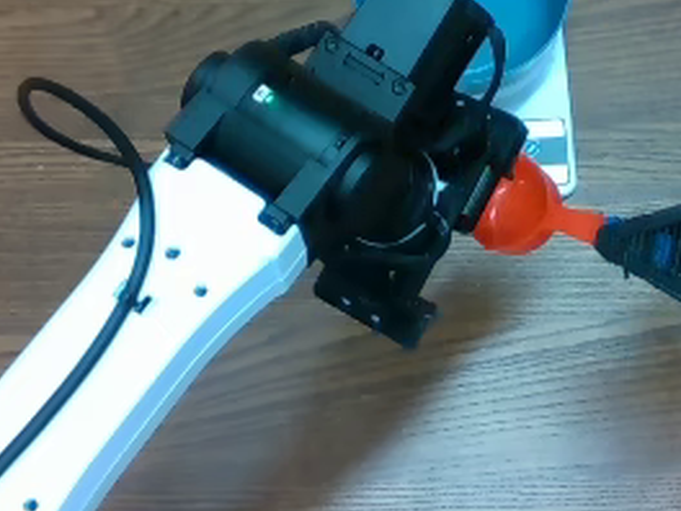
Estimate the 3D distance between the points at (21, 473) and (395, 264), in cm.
25.7
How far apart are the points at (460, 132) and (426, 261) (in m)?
0.071
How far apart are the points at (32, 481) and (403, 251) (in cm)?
25.8
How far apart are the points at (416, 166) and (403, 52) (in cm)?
8.1
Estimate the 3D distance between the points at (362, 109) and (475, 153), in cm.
16.3
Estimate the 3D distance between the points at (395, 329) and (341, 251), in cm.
5.2
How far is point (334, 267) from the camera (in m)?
0.639
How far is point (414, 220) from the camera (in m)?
0.593
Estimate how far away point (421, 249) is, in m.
0.623
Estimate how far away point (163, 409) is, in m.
0.453
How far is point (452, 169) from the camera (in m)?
0.628
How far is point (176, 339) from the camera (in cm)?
43.0
